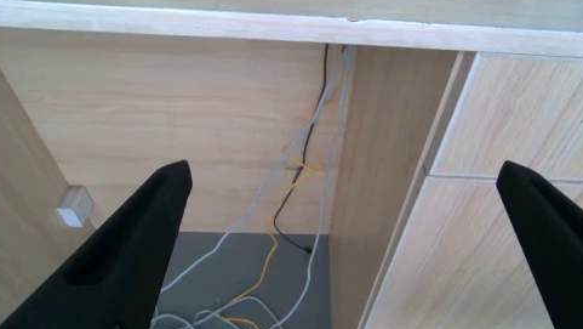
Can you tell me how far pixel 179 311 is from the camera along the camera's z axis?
118.6cm

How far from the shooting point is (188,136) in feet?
3.51

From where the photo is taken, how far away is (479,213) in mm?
431

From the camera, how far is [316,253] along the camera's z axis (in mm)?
1287

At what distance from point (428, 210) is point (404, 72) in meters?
0.17

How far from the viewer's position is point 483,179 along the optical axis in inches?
15.45

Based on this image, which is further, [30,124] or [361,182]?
[30,124]

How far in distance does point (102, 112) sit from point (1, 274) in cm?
43.8

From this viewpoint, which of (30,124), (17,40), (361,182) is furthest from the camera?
(30,124)

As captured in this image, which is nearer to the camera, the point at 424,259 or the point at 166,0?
the point at 166,0

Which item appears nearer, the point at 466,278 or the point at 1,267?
the point at 466,278

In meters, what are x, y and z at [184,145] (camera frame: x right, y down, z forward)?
(-0.279, -0.049, 1.090)

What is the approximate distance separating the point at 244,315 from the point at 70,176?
2.109 feet

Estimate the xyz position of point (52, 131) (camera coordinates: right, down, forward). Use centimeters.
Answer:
(-61.1, -8.2, 107.8)

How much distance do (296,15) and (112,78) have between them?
0.78 meters

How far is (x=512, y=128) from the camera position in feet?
1.13

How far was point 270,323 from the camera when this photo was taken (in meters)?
1.15

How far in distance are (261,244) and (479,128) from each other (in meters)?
1.05

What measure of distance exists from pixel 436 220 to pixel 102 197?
110.2 cm

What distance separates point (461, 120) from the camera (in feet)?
1.13

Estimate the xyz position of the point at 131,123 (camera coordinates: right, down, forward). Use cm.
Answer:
(-40.0, -10.1, 104.6)

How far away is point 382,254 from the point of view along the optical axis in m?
0.55

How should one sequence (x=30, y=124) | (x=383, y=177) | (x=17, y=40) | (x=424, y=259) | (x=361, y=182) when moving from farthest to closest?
(x=30, y=124)
(x=17, y=40)
(x=361, y=182)
(x=383, y=177)
(x=424, y=259)
